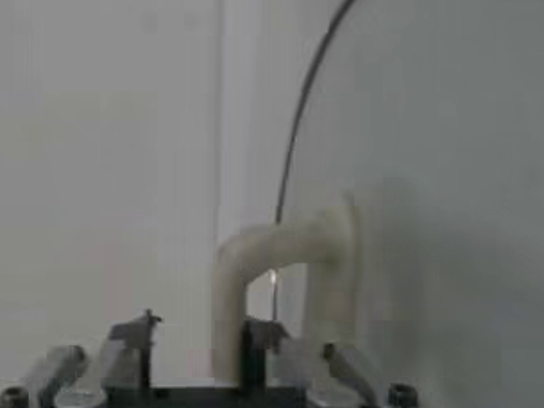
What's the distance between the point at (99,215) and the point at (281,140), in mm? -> Around 242 millimetres
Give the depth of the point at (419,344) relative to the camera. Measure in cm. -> Around 21.7 centimetres
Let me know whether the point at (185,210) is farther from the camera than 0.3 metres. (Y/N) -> Y
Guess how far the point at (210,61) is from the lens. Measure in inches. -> Around 20.8 inches
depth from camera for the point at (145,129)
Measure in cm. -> Around 52.6 centimetres
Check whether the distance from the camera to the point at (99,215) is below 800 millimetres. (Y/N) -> Y
